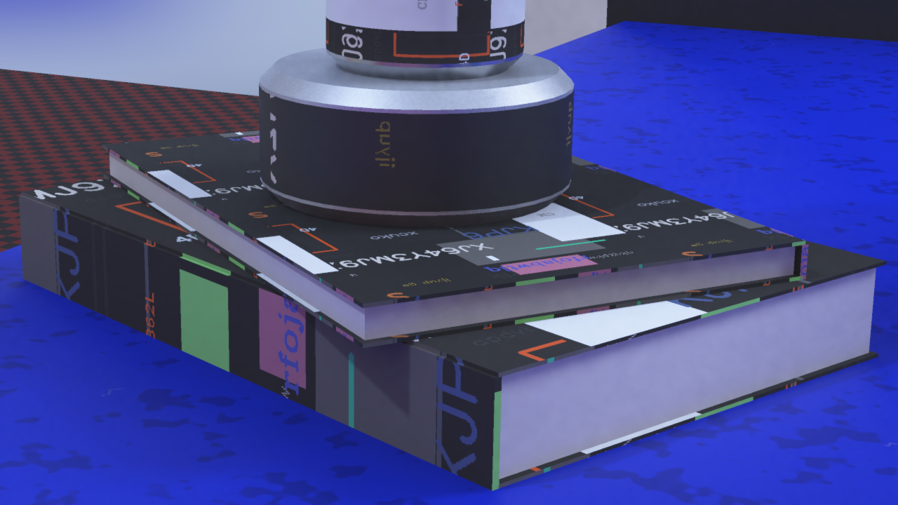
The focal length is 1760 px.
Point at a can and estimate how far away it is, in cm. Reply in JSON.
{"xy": [414, 142], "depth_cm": 43.8}
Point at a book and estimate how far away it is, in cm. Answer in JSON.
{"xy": [455, 267], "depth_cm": 41.3}
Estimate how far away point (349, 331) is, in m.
0.395
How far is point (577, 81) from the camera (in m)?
0.871
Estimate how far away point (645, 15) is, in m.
1.072
